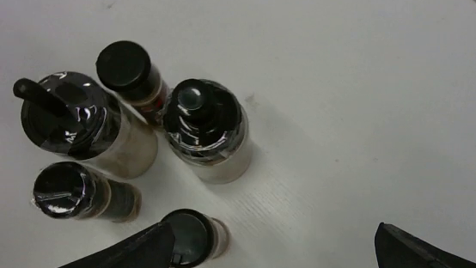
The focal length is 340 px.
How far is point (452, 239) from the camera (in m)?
0.33
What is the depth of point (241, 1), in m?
0.37
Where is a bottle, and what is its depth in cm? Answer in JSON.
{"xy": [204, 118], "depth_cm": 21.7}
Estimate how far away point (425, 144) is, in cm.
34.8
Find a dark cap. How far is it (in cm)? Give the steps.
Location: (64, 191)
Endpoints: (33, 190), (95, 190)
Apparent span = 95 − 33 = 62 px
Actual span ≈ 4.1 cm
Distance from the camera = focal length × actual span / apparent span = 340 × 4.1 / 62 = 22.5 cm
